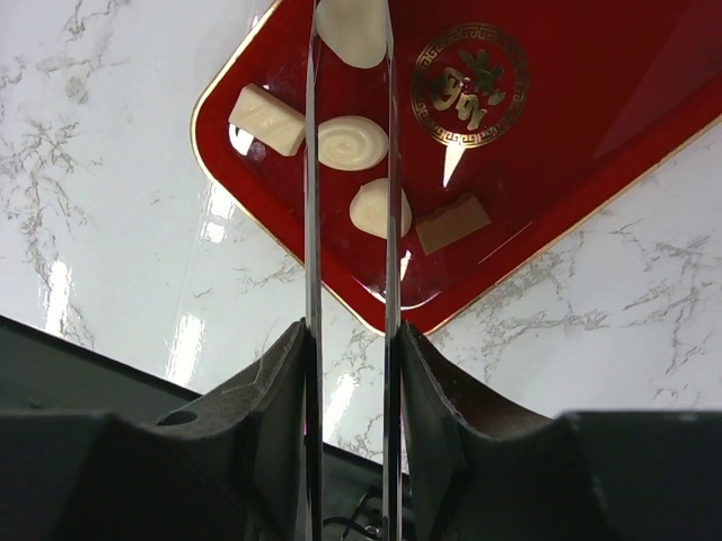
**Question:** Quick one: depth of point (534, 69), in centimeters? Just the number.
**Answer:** 20.2

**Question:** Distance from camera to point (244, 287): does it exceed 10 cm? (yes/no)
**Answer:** Yes.

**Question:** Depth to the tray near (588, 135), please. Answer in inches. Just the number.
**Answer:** 8.3

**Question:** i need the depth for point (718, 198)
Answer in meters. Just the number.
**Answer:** 0.217

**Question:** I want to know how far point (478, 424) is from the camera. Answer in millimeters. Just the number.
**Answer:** 66

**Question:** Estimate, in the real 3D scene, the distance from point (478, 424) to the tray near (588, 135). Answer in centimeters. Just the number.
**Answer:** 19.2

